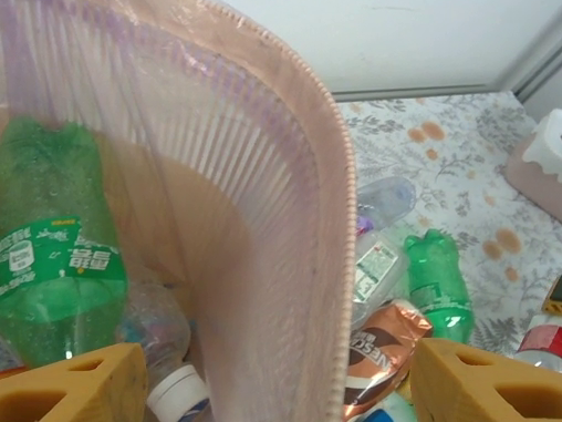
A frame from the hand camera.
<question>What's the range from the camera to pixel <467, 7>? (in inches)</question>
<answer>26.6 in.</answer>
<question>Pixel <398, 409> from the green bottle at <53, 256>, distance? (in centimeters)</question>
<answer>~35.1 cm</answer>
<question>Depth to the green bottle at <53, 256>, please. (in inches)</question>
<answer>The camera is 7.8 in from the green bottle at <53, 256>.</answer>
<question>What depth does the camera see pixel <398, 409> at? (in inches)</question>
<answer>I'd say 16.5 in.</answer>
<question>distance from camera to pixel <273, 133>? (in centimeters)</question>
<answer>Its depth is about 20.8 cm.</answer>
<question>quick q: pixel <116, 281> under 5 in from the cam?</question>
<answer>No.</answer>
